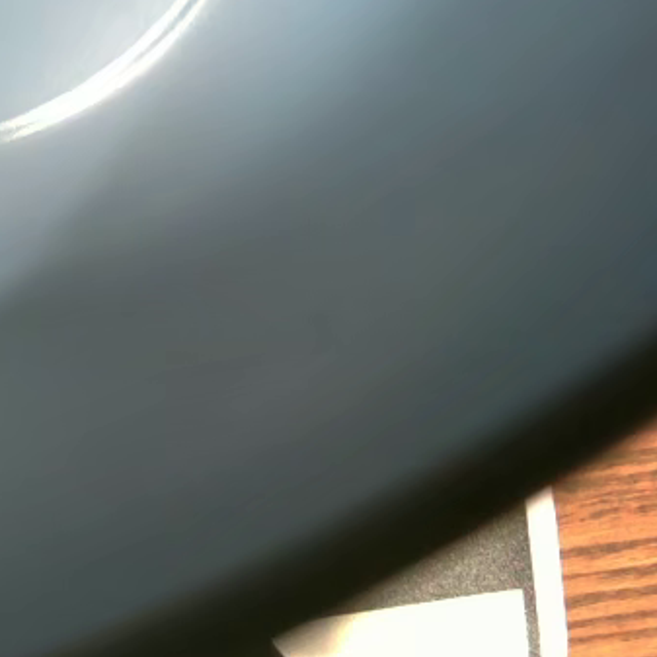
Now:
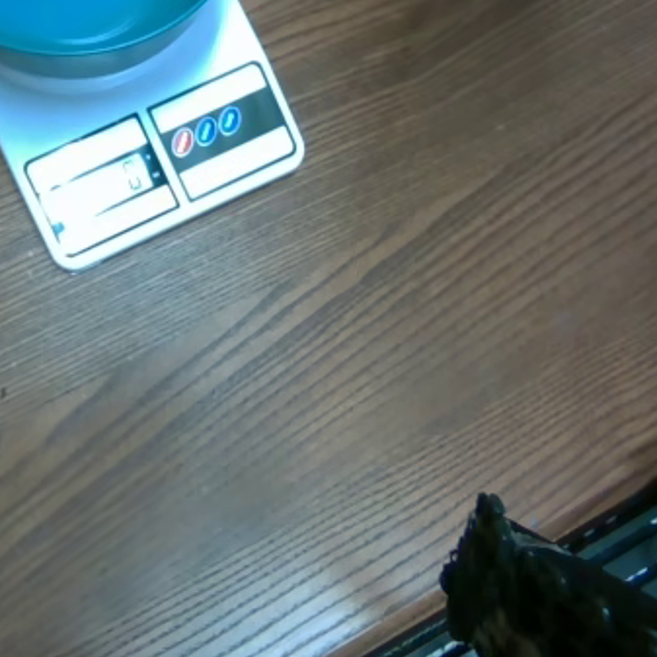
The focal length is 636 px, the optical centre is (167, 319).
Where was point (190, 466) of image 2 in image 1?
out of view
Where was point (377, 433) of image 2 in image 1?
out of view
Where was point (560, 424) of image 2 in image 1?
out of view
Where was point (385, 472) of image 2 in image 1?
out of view
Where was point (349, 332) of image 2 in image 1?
out of view
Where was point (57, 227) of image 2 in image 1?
out of view
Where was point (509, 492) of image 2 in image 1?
out of view
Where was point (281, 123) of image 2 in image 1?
[513, 577]
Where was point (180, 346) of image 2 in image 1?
out of view
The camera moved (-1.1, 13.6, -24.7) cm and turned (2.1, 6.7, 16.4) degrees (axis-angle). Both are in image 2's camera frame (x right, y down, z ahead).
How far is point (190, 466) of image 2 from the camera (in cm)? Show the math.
Same point in image 1: out of view, so can't triangulate
Estimated depth ≈ 35.0 cm
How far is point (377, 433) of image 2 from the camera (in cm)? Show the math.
Same point in image 1: out of view, so can't triangulate
Estimated depth ≈ 35.7 cm
